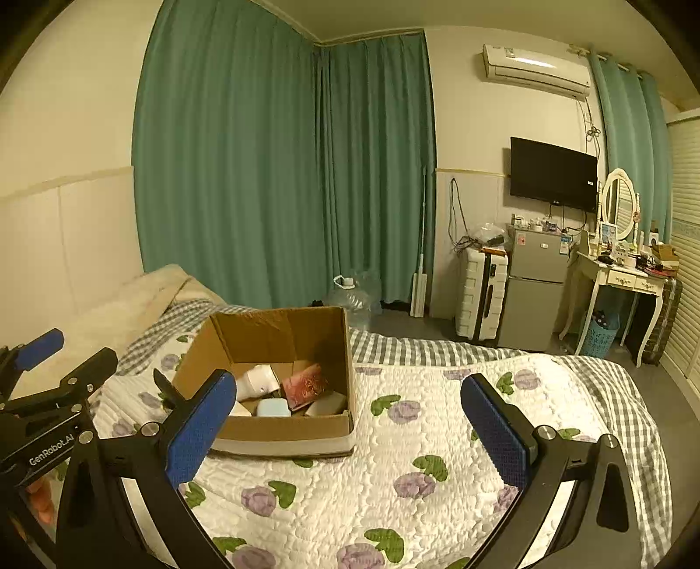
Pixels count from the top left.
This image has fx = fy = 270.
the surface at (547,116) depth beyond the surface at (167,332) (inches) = 29.1
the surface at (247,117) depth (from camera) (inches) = 49.2
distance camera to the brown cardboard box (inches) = 16.7
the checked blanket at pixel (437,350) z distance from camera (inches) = 18.5
